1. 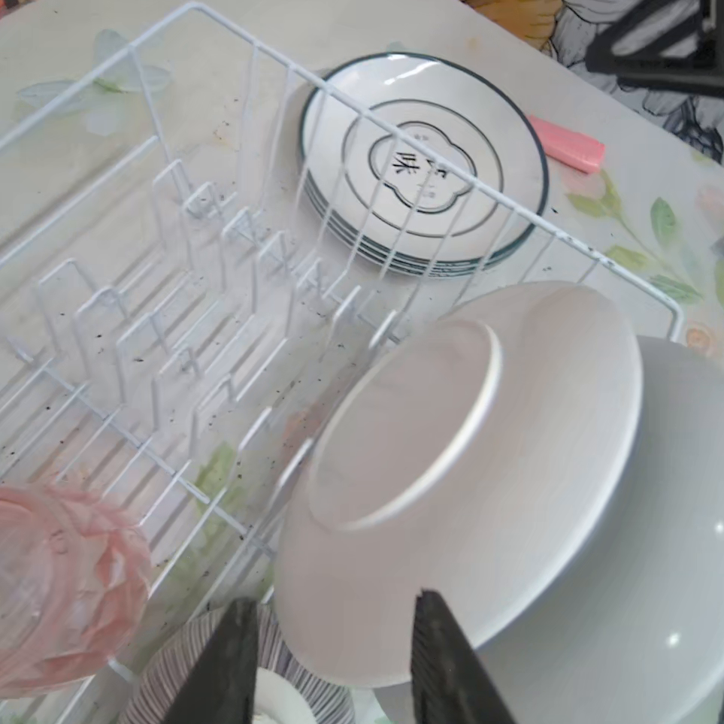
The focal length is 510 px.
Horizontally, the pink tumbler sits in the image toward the left.
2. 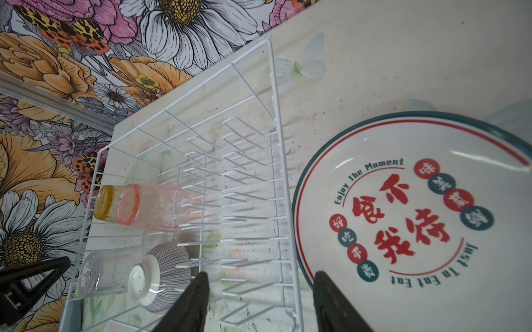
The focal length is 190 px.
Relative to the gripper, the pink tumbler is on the left.
